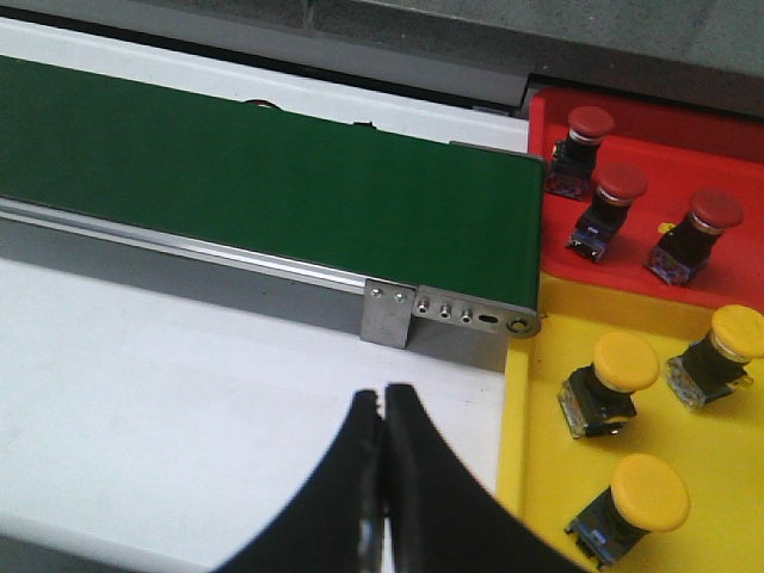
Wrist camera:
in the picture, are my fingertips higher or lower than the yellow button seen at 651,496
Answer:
higher
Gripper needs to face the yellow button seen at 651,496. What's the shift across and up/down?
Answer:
129 mm right, then 132 mm down
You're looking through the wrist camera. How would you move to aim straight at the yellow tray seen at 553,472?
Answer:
105 mm right, then 176 mm down
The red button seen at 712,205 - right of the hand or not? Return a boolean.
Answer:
true
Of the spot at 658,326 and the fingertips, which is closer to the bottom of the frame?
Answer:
the fingertips
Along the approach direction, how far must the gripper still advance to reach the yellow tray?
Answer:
206 mm
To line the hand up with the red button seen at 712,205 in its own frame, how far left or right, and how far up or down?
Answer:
233 mm right, then 33 mm down
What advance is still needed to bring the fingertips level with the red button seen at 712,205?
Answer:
317 mm
